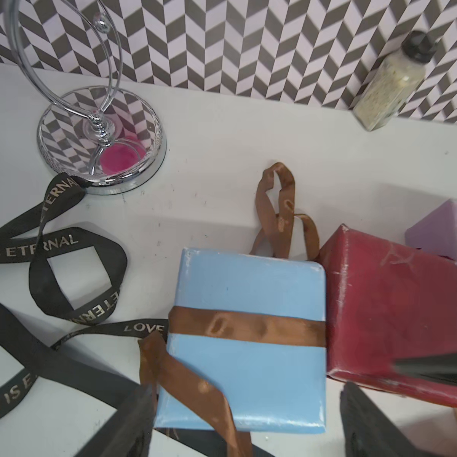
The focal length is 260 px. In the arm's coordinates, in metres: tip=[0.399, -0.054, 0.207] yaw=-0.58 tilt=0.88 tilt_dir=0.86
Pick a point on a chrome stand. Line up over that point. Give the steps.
Chrome stand: pixel (102, 141)
Where the gripper would land: (204, 368)
Offset right in the picture ≈ -0.136 m
Offset up in the picture ≈ 0.249 m
Picture right, in the arm's axes = (cos(yaw), sin(yaw)) = (cos(-0.58), sin(-0.58)) = (0.836, -0.548)
Picture up, in the arm's axes = (-sin(yaw), cos(yaw)) = (0.548, 0.836)
Move = offset right · picture right + offset up · picture up = -0.136 · (0.836, -0.548) + 0.249 · (0.548, 0.836) = (0.023, 0.283) m
Target = tip + move = (0.399, -0.054) + (0.023, 0.283) = (0.422, 0.229) m
Distance to move = √(0.023² + 0.283²) = 0.284 m
Lined up already (within 0.02 m)? 0.284 ≥ 0.02, so no
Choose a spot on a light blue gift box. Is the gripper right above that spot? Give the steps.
Light blue gift box: pixel (270, 378)
Where the gripper would land: (204, 368)
Offset right in the picture ≈ 0.055 m
Offset up in the picture ≈ -0.008 m
Picture right, in the arm's axes = (cos(yaw), sin(yaw)) = (cos(-0.58), sin(-0.58)) = (0.836, -0.548)
Picture up, in the arm's axes = (-sin(yaw), cos(yaw)) = (0.548, 0.836)
Move = offset right · picture right + offset up · picture up = 0.055 · (0.836, -0.548) + (-0.008) · (0.548, 0.836) = (0.042, -0.037) m
Target = tip + move = (0.399, -0.054) + (0.042, -0.037) = (0.441, -0.091) m
Distance to move = √(0.042² + (-0.037)²) = 0.056 m
Lined up (within 0.02 m)? 0.056 ≥ 0.02, so no
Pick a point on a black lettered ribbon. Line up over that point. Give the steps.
Black lettered ribbon: pixel (43, 362)
Where the gripper would land: (204, 368)
Offset right in the picture ≈ -0.151 m
Offset up in the picture ≈ 0.003 m
Picture right, in the arm's axes = (cos(yaw), sin(yaw)) = (cos(-0.58), sin(-0.58)) = (0.836, -0.548)
Picture up, in the arm's axes = (-sin(yaw), cos(yaw)) = (0.548, 0.836)
Move = offset right · picture right + offset up · picture up = -0.151 · (0.836, -0.548) + 0.003 · (0.548, 0.836) = (-0.125, 0.085) m
Target = tip + move = (0.399, -0.054) + (-0.125, 0.085) = (0.274, 0.031) m
Distance to move = √((-0.125)² + 0.085²) = 0.151 m
Lined up already (within 0.02 m)? 0.151 ≥ 0.02, so no
